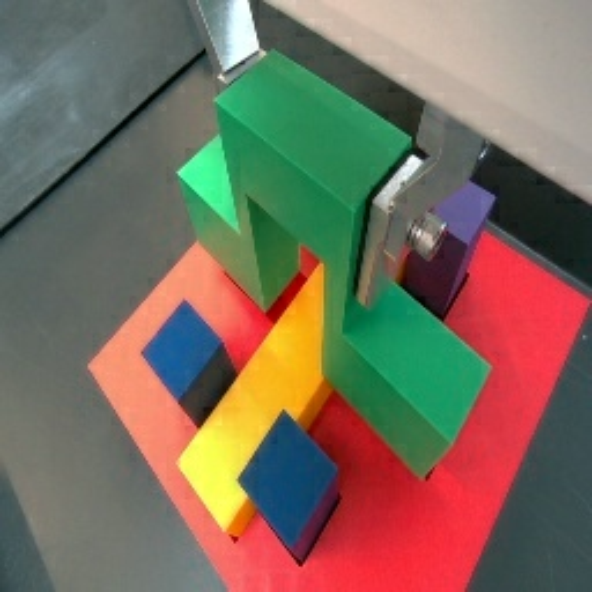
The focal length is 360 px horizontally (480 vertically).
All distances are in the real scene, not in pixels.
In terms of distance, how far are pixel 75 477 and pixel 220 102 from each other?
0.811ft

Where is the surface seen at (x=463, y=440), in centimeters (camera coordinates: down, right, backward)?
(5.9, 9.5, -19.6)

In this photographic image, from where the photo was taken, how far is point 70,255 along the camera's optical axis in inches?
13.88

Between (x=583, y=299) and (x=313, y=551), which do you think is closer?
(x=313, y=551)

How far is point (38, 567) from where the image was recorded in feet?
0.804

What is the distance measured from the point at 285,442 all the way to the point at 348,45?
0.115 meters

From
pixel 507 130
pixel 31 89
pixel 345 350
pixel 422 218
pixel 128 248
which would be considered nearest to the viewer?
pixel 507 130

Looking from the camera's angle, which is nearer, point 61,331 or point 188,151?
point 61,331

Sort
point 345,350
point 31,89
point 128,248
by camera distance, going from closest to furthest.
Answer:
1. point 345,350
2. point 128,248
3. point 31,89

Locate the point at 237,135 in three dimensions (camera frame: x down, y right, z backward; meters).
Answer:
(-0.044, -0.019, -0.130)

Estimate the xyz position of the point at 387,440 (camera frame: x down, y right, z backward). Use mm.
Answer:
(53, 47, -174)

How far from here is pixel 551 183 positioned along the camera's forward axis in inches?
10.43

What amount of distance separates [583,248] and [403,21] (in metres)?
0.285

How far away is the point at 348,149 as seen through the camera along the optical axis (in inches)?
4.50

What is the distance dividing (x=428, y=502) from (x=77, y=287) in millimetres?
322

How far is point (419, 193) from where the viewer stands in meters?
0.102

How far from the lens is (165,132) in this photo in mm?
408

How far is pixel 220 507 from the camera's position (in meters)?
0.169

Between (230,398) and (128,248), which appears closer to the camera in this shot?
(230,398)

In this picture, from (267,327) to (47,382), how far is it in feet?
0.666

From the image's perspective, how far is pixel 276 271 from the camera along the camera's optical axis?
0.197 m

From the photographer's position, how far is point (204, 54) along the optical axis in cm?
46.4

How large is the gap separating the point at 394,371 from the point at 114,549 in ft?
0.718
